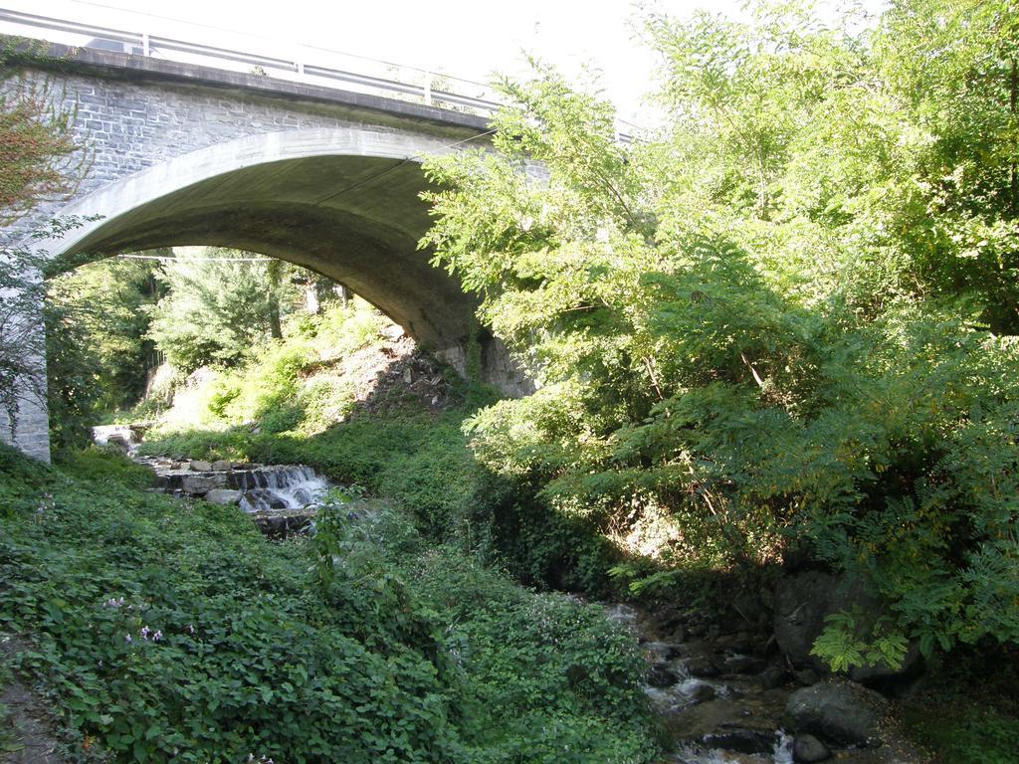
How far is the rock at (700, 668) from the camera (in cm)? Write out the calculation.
Opposite edges: (685, 667), (718, 666)
Actual span ≈ 32.0 cm
Span in pixels = √((718 − 685)² + (667 − 666)²) = 33 px
Focal length ≈ 740 px
Distance from the camera = focal length × actual span / span in pixels = 740 × 32.0 / 33 = 717.6 cm
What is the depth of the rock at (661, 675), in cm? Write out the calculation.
Opposite edges: (646, 678), (679, 678)
Actual span ≈ 31.0 cm
Span in pixels = 679 − 646 = 33 px
Distance from the camera = focal length × actual span / span in pixels = 740 × 31.0 / 33 = 695.2 cm
